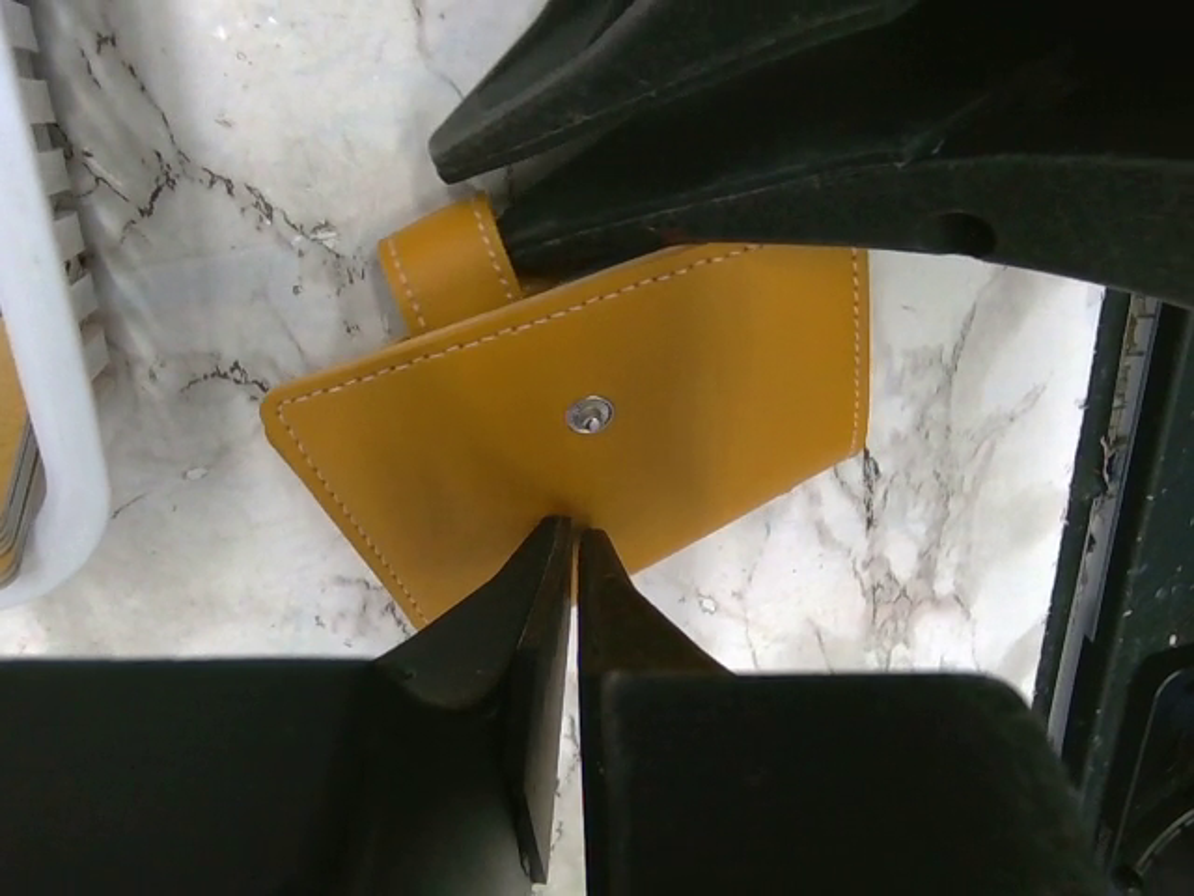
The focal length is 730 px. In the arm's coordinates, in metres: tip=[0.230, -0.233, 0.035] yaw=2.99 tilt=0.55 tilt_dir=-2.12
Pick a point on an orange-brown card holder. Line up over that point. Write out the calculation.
Orange-brown card holder: pixel (616, 430)
Going straight down, the gripper lands at: (552, 503)
Gap right in the image ~ 0.008 m
Gap up in the image ~ 0.027 m
Image right, in the arm's axes = (cos(yaw), sin(yaw)) = (cos(2.99), sin(2.99)) = (-0.989, 0.151)
Image up, in the arm's axes = (-sin(yaw), cos(yaw)) = (-0.151, -0.989)
Move = gap right * image right + gap up * image up = 0.008 * (-0.989, 0.151) + 0.027 * (-0.151, -0.989) = (-0.012, -0.025) m
Target = tip + move = (0.230, -0.233) + (-0.012, -0.025) = (0.218, -0.258) m
Length of the move = sqrt((-0.012)**2 + (-0.025)**2) = 0.028 m
Lined up already (within 0.02 m)? 0.028 >= 0.02, so no
